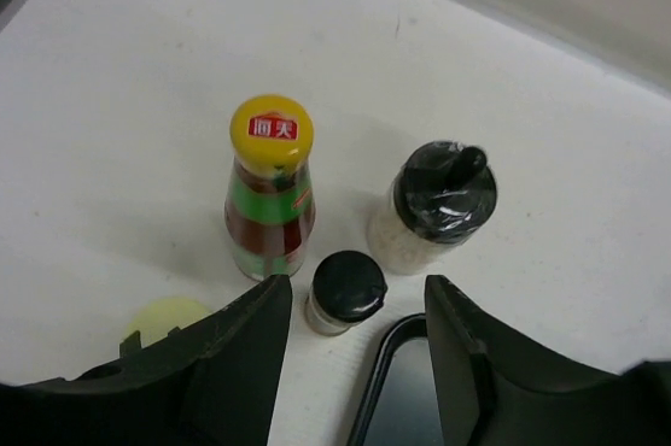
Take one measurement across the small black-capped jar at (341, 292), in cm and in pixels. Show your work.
Actual span ≈ 4.0 cm
Endpoints: (321, 262), (361, 322)
Apparent span = √((361 - 321)² + (322 - 262)²) = 72 px
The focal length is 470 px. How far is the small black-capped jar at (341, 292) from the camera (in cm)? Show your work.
Distance from the camera = focal length · actual span / apparent span = 470 · 4.0 / 72 = 26.1 cm
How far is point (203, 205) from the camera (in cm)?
36.3
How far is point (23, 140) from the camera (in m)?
0.351
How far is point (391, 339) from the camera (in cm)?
33.9
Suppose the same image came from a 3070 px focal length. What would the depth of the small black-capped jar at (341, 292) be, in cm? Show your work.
Distance from the camera = focal length · actual span / apparent span = 3070 · 4.0 / 72 = 170.6 cm
